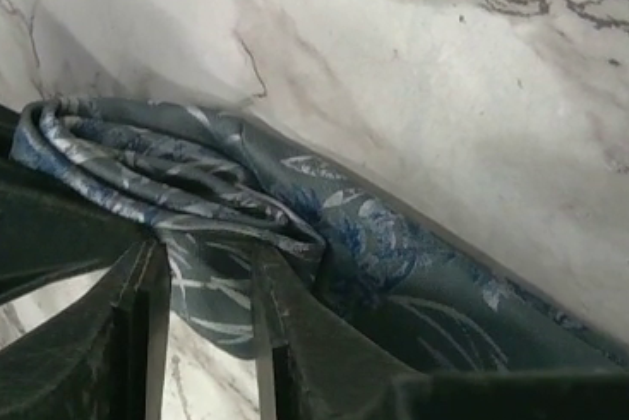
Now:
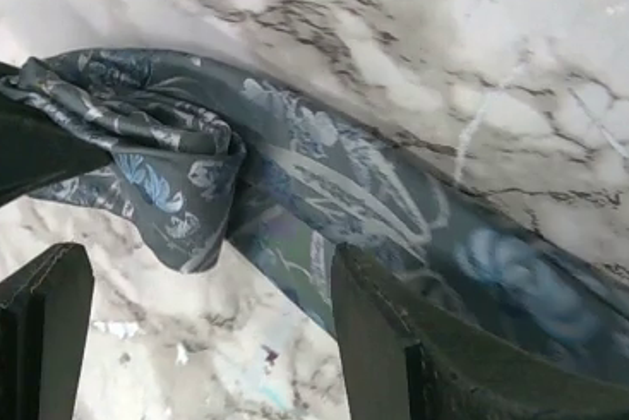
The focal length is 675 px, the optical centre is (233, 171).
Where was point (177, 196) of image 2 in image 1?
moved
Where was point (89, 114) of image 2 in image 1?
moved
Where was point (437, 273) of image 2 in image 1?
moved
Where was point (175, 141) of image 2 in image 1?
moved
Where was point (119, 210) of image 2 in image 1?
moved
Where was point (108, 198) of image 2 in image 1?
moved
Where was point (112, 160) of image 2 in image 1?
moved
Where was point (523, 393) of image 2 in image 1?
on the gripper
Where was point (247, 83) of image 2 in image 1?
moved
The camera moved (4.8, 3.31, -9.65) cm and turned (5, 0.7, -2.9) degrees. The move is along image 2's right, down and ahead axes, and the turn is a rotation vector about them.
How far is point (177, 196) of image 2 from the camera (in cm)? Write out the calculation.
Match in image 1: it moved, so can't triangulate
Depth ≈ 19.0 cm
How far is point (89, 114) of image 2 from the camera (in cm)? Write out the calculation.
Match in image 1: it moved, so can't triangulate
Depth ≈ 19.3 cm
